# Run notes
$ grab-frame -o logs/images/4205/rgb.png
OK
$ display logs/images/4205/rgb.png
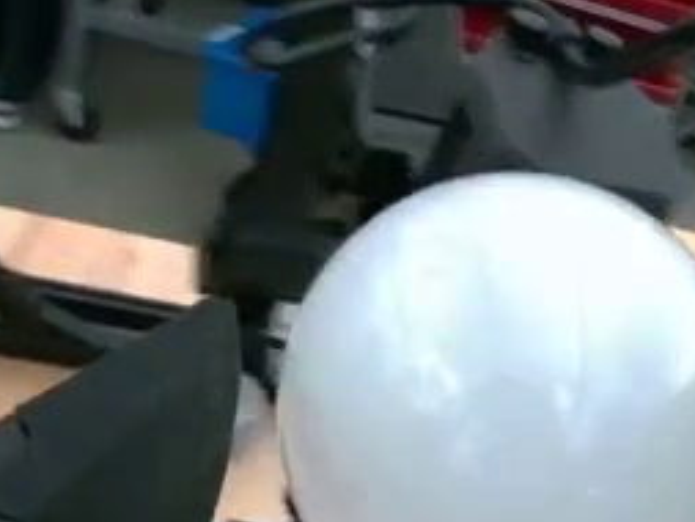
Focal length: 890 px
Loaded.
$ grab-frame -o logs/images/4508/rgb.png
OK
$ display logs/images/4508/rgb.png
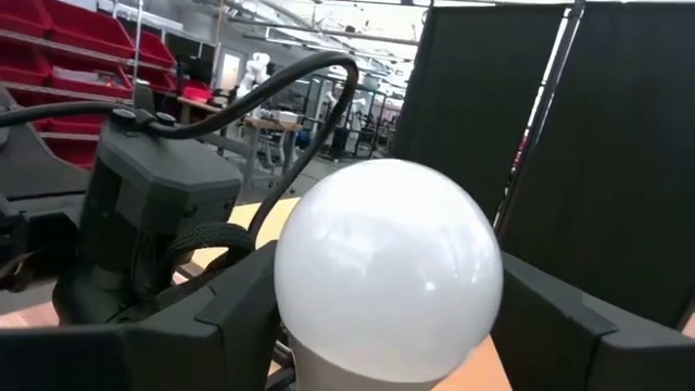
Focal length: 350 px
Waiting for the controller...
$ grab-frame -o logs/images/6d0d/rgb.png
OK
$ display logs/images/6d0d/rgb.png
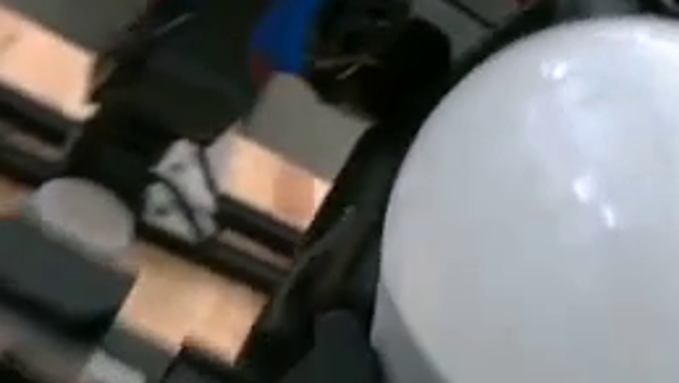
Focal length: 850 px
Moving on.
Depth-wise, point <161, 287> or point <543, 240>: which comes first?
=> point <543, 240>
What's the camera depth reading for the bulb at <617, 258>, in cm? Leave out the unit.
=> 8.4
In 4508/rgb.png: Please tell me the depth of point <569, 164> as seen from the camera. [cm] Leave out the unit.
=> 104.8
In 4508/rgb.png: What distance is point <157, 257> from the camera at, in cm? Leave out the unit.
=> 17.8
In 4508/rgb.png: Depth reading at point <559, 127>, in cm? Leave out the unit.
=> 106.0
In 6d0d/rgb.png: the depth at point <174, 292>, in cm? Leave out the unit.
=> 63.7
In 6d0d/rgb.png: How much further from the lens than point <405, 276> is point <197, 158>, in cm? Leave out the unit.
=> 58.6
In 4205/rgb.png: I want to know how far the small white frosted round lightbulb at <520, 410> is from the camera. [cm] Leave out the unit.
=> 9.6
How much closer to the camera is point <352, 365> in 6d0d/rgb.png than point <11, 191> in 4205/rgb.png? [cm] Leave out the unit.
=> 211.4
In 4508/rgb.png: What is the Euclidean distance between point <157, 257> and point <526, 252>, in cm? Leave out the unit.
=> 118.2
